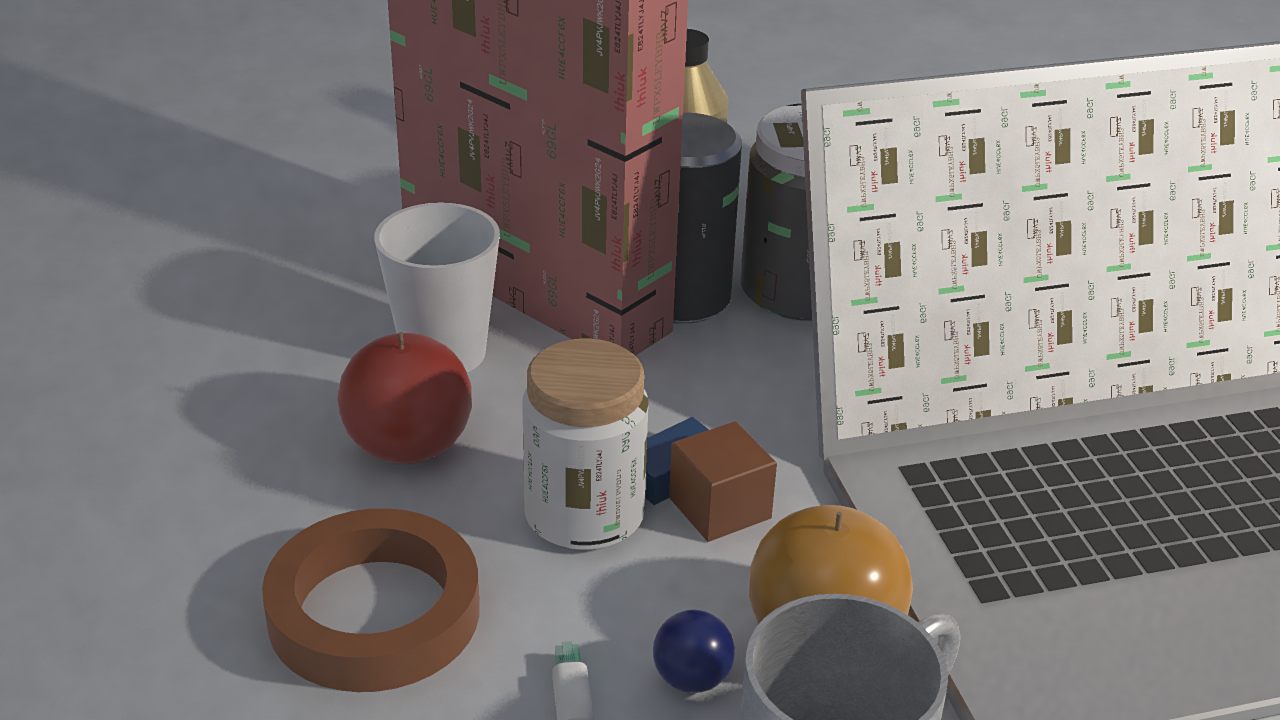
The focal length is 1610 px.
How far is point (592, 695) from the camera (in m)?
0.785
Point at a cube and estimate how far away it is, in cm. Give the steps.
Position in the image: (722, 480)
Endpoints: (705, 432), (741, 529)
Span in pixels = sqrt((741 - 705)^2 + (529 - 432)^2) = 103 px
True span: about 5.7 cm
Depth = focal length * true span / span in pixels = 1610 * 5.7 / 103 = 89.1 cm
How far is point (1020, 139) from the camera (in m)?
0.905
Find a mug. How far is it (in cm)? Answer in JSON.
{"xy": [847, 662], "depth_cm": 74.9}
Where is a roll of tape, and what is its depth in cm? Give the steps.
Position in the image: (379, 650)
Endpoints: (264, 609), (478, 591)
Span in pixels = sqrt((478 - 264)^2 + (609 - 591)^2) = 215 px
True span: about 10.5 cm
Depth = focal length * true span / span in pixels = 1610 * 10.5 / 215 = 78.6 cm
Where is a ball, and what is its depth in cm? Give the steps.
Position in the image: (693, 651)
Endpoints: (694, 610), (694, 692)
Span in pixels = 692 - 610 = 82 px
True span: about 3.9 cm
Depth = focal length * true span / span in pixels = 1610 * 3.9 / 82 = 76.6 cm
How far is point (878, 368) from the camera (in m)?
0.915
